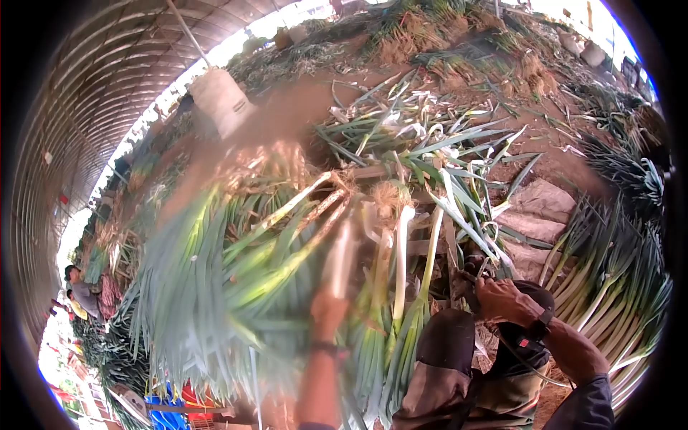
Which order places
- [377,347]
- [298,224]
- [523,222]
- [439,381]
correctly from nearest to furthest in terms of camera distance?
[439,381], [377,347], [298,224], [523,222]

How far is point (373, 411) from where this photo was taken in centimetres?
42.1

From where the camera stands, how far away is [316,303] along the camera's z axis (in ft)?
1.63

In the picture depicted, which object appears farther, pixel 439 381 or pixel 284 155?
pixel 284 155

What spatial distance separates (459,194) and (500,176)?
1.570ft

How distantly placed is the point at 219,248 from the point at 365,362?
0.46 meters

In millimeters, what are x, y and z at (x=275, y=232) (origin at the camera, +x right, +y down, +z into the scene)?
(-186, 22, 580)

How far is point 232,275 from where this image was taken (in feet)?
1.54

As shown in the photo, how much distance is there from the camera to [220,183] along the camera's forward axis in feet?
2.15

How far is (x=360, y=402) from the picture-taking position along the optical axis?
427mm

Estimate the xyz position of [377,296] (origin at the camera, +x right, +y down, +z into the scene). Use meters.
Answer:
(0.083, 0.183, 0.534)

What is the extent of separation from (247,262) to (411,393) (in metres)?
0.49

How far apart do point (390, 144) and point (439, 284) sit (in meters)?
0.75

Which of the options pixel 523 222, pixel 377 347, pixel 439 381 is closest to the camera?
pixel 439 381

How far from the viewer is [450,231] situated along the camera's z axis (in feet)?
1.92

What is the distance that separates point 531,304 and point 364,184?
822 mm

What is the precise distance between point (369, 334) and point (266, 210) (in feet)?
1.47

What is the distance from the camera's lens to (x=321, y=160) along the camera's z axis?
1286 millimetres

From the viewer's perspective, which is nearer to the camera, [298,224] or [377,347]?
[377,347]

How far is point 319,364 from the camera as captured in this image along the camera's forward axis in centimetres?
33.3

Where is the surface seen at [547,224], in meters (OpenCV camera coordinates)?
(0.891, 0.003, 0.658)

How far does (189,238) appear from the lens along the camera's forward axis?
1.587ft

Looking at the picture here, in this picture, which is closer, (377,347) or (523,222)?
(377,347)
